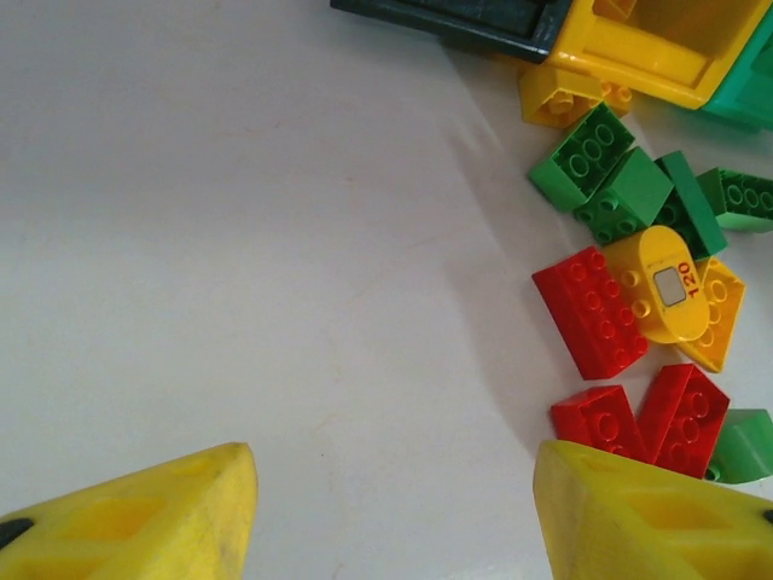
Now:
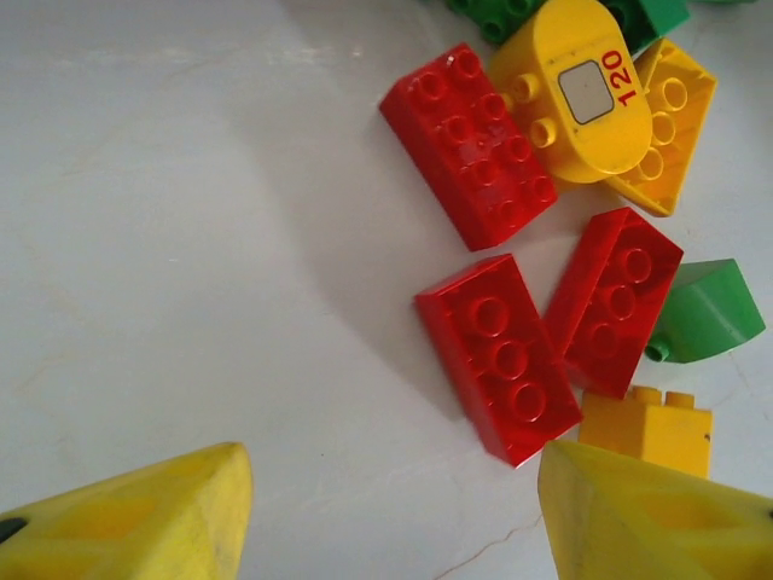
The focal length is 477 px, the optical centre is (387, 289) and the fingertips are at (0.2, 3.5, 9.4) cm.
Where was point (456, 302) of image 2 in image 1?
[587, 413]
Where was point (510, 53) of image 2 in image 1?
[620, 255]
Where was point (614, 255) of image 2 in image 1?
[684, 395]
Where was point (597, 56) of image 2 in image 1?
[675, 264]
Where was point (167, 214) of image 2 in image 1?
[407, 329]
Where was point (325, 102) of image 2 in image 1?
[501, 270]
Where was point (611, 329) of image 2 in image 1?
[683, 448]
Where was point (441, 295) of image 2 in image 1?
[579, 407]
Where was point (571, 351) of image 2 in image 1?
[659, 460]
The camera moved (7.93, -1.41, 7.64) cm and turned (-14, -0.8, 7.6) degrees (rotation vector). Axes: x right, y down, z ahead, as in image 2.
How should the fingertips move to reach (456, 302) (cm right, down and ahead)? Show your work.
Match in image 1: (587, 413)
Lens distortion: small
Corrected for the turn = (587, 413) rotated by (14, 0.8, -7.6) degrees = (596, 267)
Shift in x = 596 - 456 = 140 px
Pixels from centre = 596 - 387 = 209 px
Depth = (focal length * move right - pixels from centre * move ahead) / shift = (477 * 7.93 - 209 * 7.64) / 140 = (3782.61 - 1596.76) / 140 = 2185.85 / 140 = 15.6 cm
Right of the camera = (x - centre x) * depth / focal length = (456 - 387) * 15.6 / 477 = 2.3 cm
Down from the camera = (y - centre y) * depth / focal length = (302 - 289) * 15.6 / 477 = 0.4 cm
From the fingertips = (right, down, depth) - fingertips = (2.3, 0.4, 15.6) - (0.2, 3.5, 9.4) = (2.1, -3.1, 6.2) cm
Between the fingers? no
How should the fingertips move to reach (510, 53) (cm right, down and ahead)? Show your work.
Match in image 1: (620, 255)
Lens distortion: small
Corrected for the turn = (620, 255) rotated by (14, 0.8, -7.6) degrees = (627, 99)
Shift in x = 627 - 510 = 117 px
Pixels from centre = 627 - 387 = 240 px
Depth = (focal length * move right - pixels from centre * move ahead) / shift = (477 * 7.93 - 240 * 7.64) / 117 = (3782.61 - 1833.6) / 117 = 1949.01 / 117 = 16.7 cm
Right of the camera = (x - centre x) * depth / focal length = (510 - 387) * 16.7 / 477 = 4.3 cm
Down from the camera = (y - centre y) * depth / focal length = (53 - 289) * 16.7 / 477 = -8.3 cm
From the fingertips = (right, down, depth) - fingertips = (4.3, -8.3, 16.7) - (0.2, 3.5, 9.4) = (4.1, -11.8, 7.3) cm
Between the fingers? no
